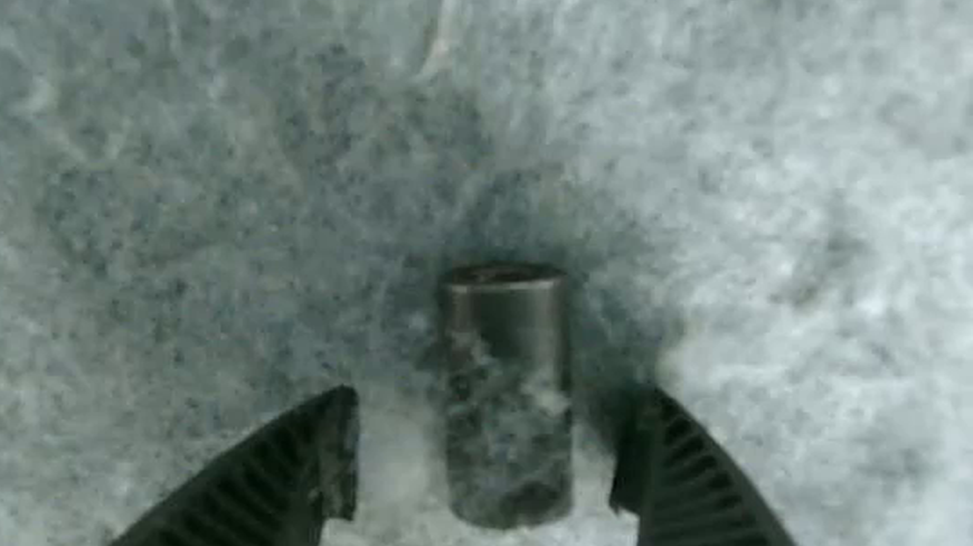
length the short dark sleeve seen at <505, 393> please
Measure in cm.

3.7

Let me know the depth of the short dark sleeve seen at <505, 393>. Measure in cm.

11.0

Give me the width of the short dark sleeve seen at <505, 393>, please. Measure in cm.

1.7

